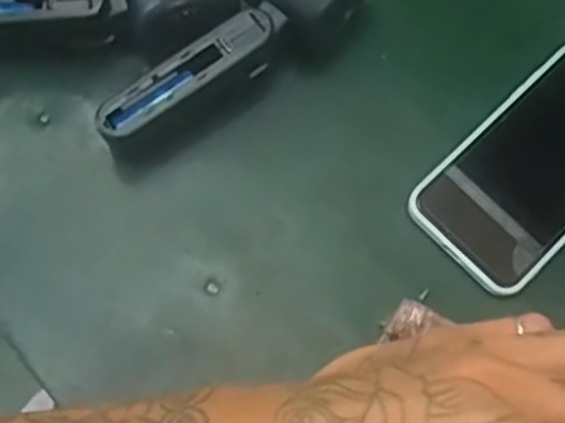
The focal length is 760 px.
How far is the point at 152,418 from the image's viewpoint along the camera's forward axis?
298mm

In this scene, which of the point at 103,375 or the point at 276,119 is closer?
the point at 103,375

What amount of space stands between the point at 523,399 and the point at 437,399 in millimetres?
32

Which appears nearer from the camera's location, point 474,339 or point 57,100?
point 474,339

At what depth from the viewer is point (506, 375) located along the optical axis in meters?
0.275

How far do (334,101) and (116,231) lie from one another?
0.138 meters

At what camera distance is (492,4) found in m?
0.444

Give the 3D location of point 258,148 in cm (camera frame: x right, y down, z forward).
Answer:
(-1.3, -3.4, 41.1)

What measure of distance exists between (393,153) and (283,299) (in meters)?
0.100

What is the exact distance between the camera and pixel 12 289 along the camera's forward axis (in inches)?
14.89

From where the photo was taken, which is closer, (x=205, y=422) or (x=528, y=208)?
(x=205, y=422)

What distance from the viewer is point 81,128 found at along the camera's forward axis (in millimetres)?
409

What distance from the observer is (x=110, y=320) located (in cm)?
37.9

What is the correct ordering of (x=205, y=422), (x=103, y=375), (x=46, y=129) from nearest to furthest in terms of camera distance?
(x=205, y=422), (x=103, y=375), (x=46, y=129)

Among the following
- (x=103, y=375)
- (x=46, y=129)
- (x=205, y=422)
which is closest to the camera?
(x=205, y=422)

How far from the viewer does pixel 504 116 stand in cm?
41.2

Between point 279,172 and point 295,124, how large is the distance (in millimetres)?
29

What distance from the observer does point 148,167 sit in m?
0.403

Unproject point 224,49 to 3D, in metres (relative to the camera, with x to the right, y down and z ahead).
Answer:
(-0.029, -0.081, 0.381)

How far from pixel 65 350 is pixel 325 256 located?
0.137 metres

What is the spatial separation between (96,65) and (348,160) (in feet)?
0.486

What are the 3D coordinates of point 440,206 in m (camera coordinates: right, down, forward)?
(0.082, -0.003, 0.394)

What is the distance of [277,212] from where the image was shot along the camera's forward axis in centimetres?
39.9
